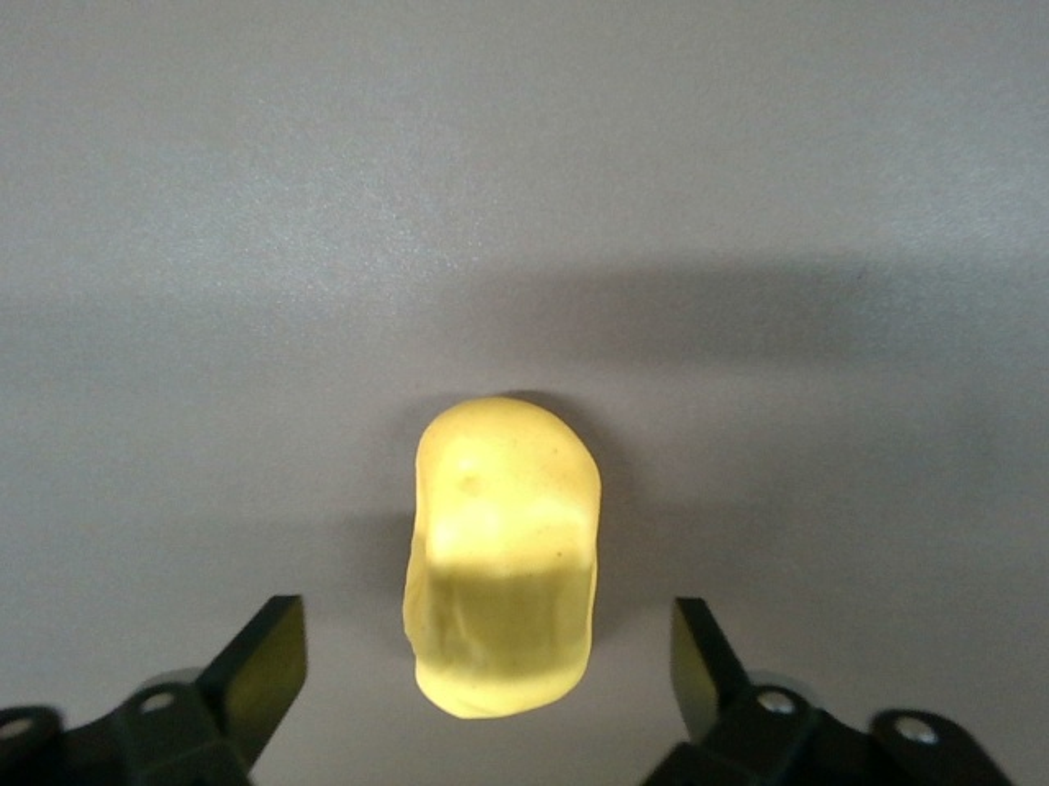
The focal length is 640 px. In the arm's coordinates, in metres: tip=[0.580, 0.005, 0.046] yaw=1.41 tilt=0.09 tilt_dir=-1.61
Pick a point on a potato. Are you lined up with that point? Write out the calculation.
Potato: pixel (502, 555)
Spot straight below the gripper: (490, 637)
Gap right in the image ~ 0.005 m
Gap up in the image ~ 0.022 m
Image right, in the arm's axes = (cos(yaw), sin(yaw)) = (cos(1.41), sin(1.41)) = (0.160, 0.987)
Image up, in the arm's axes = (-sin(yaw), cos(yaw)) = (-0.987, 0.160)
Move = gap right * image right + gap up * image up = 0.005 * (0.160, 0.987) + 0.022 * (-0.987, 0.160) = (-0.021, 0.008) m
New position = tip + move = (0.580, 0.005) + (-0.021, 0.008) = (0.559, 0.013) m
Length of the move = sqrt((-0.021)**2 + 0.008**2) = 0.022 m
Lined up (within 0.02 m)? 0.022 >= 0.02, so no
